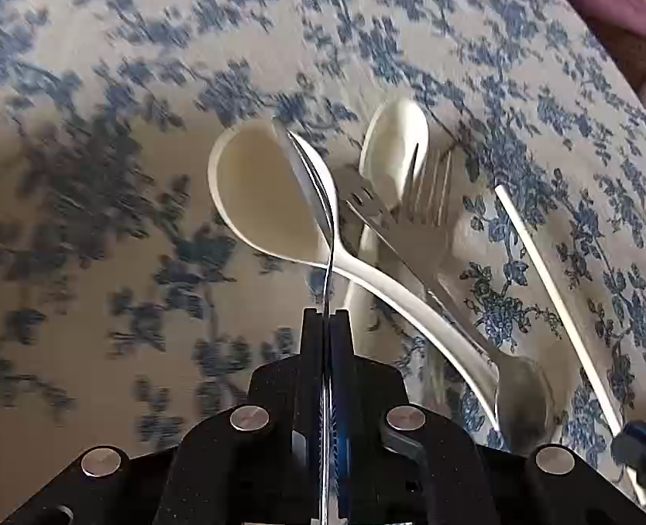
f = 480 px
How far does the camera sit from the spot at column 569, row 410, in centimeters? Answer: 20.9 cm
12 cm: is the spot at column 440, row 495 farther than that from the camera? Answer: No
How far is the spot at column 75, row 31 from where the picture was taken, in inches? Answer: 8.9 in
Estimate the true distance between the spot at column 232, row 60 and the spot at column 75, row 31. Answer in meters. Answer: 0.098 m
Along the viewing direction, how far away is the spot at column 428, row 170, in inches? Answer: 9.8 in
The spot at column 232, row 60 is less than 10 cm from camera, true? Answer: No
